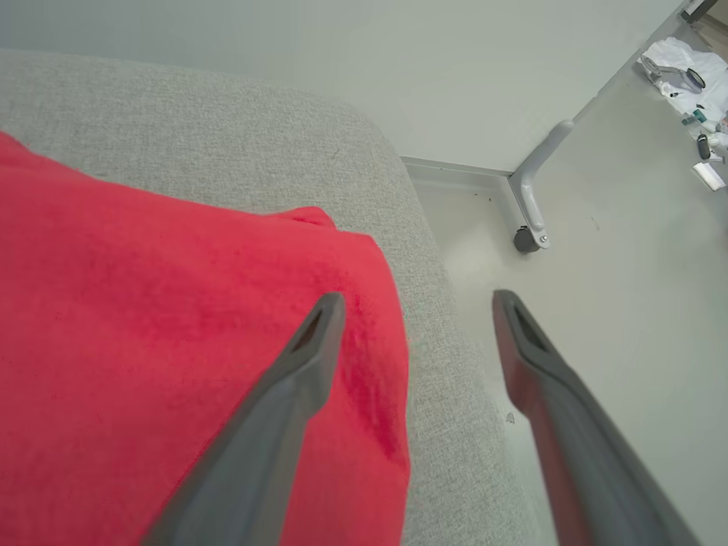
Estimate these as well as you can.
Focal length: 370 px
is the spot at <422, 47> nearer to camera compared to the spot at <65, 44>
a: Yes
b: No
b: No
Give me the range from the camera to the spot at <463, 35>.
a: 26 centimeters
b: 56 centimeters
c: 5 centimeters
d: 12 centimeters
b: 56 centimeters
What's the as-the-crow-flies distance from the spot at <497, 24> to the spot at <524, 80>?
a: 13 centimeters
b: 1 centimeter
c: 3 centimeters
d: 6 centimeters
a: 13 centimeters
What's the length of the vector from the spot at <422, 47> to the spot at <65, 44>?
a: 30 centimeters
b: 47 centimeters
b: 47 centimeters
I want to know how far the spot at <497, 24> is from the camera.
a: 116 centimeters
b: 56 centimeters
b: 56 centimeters
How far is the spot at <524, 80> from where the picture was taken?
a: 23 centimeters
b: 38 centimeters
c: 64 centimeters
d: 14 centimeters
c: 64 centimeters
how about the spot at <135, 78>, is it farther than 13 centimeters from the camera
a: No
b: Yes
b: Yes
